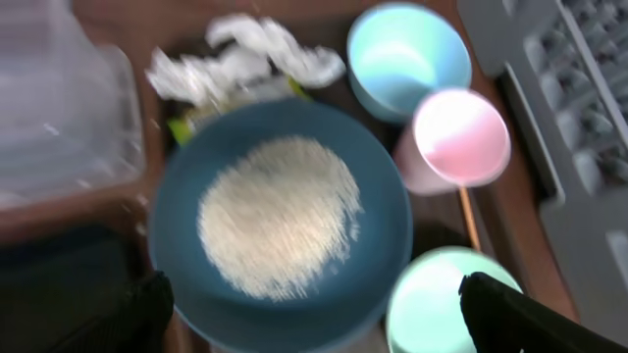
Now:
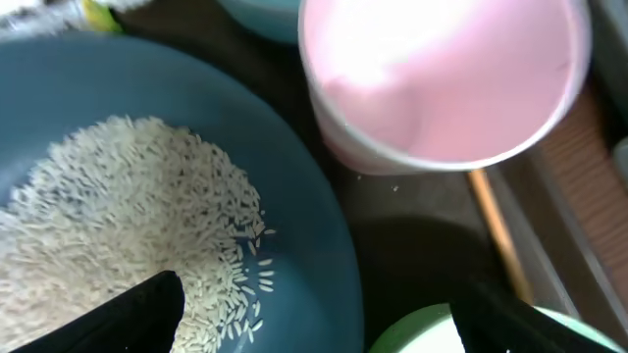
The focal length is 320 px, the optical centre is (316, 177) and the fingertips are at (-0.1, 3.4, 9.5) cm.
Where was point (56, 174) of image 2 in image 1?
[262, 158]
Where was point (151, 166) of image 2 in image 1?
[309, 164]
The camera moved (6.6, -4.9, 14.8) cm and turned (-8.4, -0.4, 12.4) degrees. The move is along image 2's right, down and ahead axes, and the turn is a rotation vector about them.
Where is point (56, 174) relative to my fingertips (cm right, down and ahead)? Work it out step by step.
Match in image 1: (262, 158)
Lens distortion: small
Corrected for the turn = (262, 158) rotated by (8.4, 0.4, -12.4) degrees = (255, 123)
Disparity in x = 255 - 56 = 199 px
Pixels from centre = 255 - 316 = -61 px
Depth = (focal length · move right - pixels from centre · move ahead) / disparity = (320 · 6.6 - (-61) · 14.8) / 199 = (2112 - (-902.8)) / 199 = 3014.8 / 199 = 15.1 cm
Right of the camera ≈ -12.5 cm
Down from the camera ≈ -0.2 cm
From the fingertips = (right, down, depth) - fingertips = (-12.5, -0.2, 15.1) - (-0.1, 3.4, 9.5) = (-12.4, -3.6, 5.6) cm
If I closed now, would that point be between the fingertips? no
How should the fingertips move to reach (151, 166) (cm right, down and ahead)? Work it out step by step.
Match in image 1: (309, 164)
Lens distortion: small
Corrected for the turn = (309, 164) rotated by (8.4, 0.4, -12.4) degrees = (303, 118)
Disparity in x = 303 - 151 = 152 px
Pixels from centre = 303 - 316 = -13 px
Depth = (focal length · move right - pixels from centre · move ahead) / disparity = (320 · 6.6 - (-13) · 14.8) / 152 = (2112 - (-192.4)) / 152 = 2304.4 / 152 = 15.2 cm
Right of the camera = (x - centre x) · depth / focal length = (151 - 316) · 15.2 / 320 = -7.8 cm
Down from the camera = (y - centre y) · depth / focal length = (166 - 177) · 15.2 / 320 = -0.5 cm
From the fingertips = (right, down, depth) - fingertips = (-7.8, -0.5, 15.2) - (-0.1, 3.4, 9.5) = (-7.7, -3.9, 5.7) cm
If I closed now, would that point be between the fingertips? no
